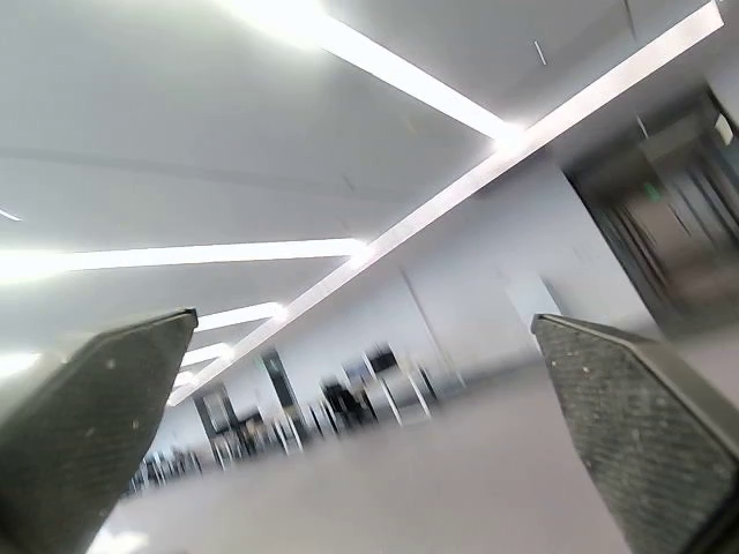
(1) What's the camera's distance to the surface at column 636, row 526?
[A] 0.075 meters [B] 0.109 meters
Solution: [A]
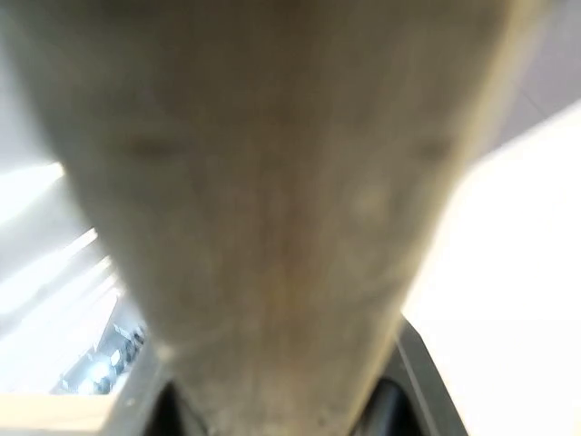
(2) What's the camera's distance to the surface at column 168, row 255?
[A] 0.021 meters [B] 0.045 meters
Solution: [B]
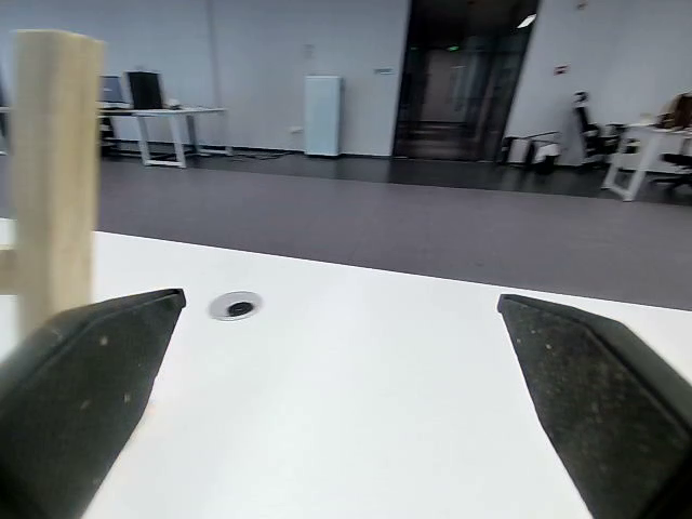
(3) What's the camera's distance to the surface at column 373, row 281?
[A] 0.422 meters [B] 0.205 meters
Solution: [A]
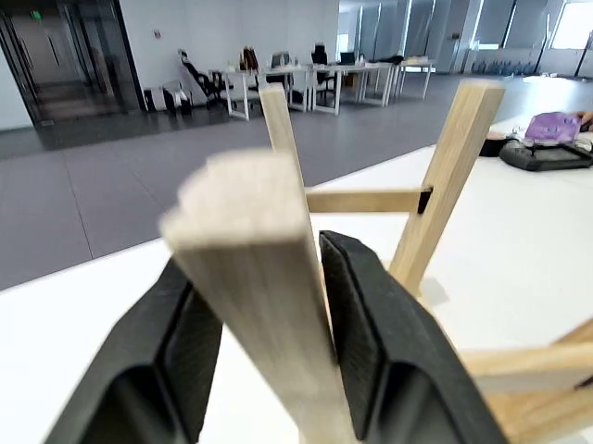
(4) What's the camera's distance to the surface at column 247, row 185?
[A] 0.194 meters [B] 0.063 meters [C] 0.092 meters [D] 0.133 meters
Solution: [B]
